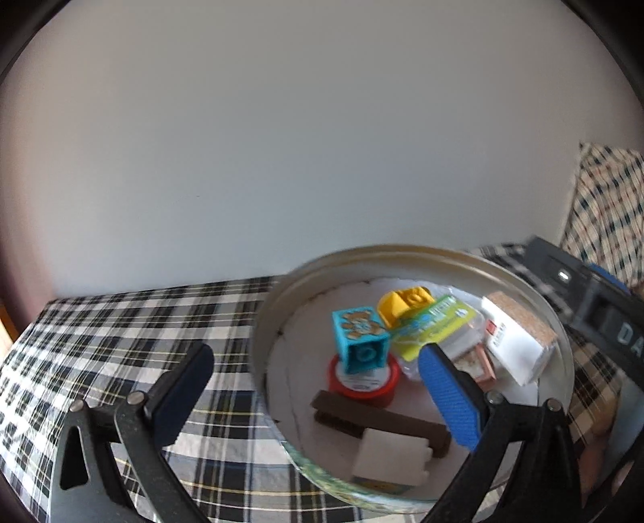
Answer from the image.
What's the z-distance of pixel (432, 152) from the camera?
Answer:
~30.2cm.
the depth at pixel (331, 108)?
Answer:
~26.7cm.
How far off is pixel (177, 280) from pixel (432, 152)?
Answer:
~44.2cm.
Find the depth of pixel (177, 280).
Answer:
~35.5cm.
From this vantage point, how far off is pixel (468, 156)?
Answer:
~30.5cm.
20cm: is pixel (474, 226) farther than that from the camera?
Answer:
Yes.
